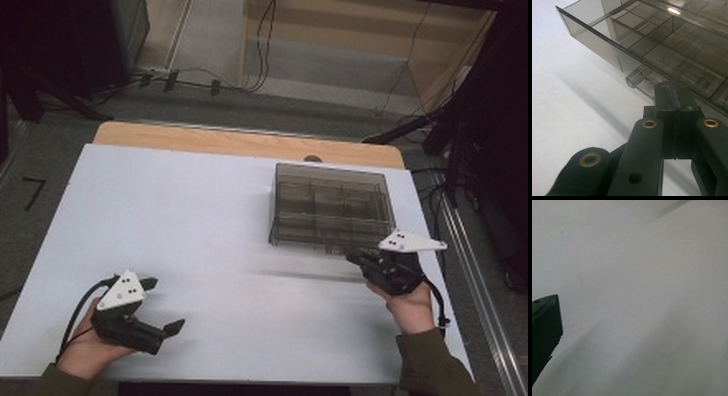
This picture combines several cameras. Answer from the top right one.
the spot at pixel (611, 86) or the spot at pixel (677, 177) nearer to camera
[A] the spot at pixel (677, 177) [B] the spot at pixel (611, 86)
[A] the spot at pixel (677, 177)
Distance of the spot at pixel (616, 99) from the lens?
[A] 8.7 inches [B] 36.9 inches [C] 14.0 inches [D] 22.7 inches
[A] 8.7 inches
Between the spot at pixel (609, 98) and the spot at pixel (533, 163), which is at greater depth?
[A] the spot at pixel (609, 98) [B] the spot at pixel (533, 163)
[A] the spot at pixel (609, 98)
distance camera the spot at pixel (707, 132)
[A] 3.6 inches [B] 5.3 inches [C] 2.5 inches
[C] 2.5 inches
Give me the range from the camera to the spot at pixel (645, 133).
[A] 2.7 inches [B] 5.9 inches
[A] 2.7 inches
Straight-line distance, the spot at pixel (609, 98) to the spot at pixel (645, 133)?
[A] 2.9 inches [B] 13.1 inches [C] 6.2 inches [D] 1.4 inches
[C] 6.2 inches
